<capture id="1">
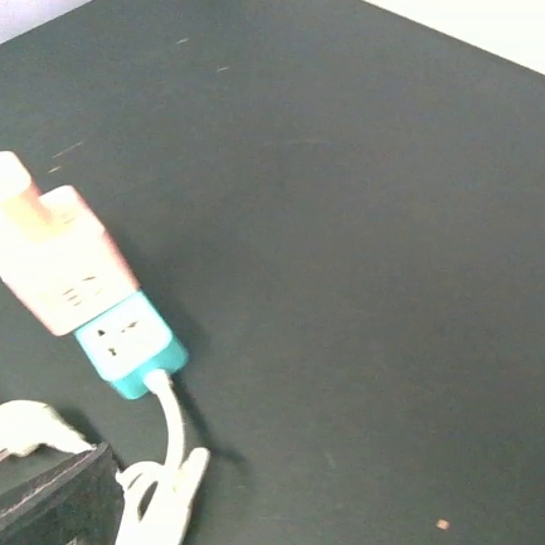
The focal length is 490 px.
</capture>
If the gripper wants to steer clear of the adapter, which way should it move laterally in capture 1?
Right.
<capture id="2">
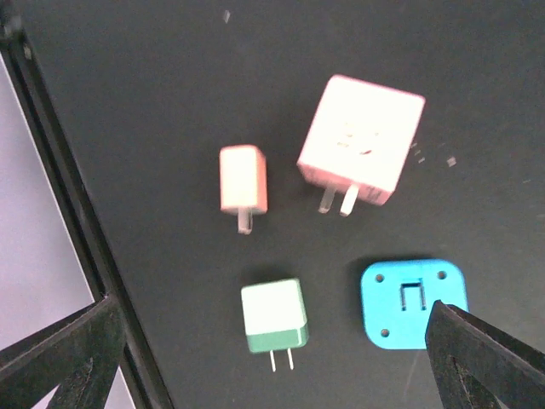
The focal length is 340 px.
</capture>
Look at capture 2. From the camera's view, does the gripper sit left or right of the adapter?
Left.
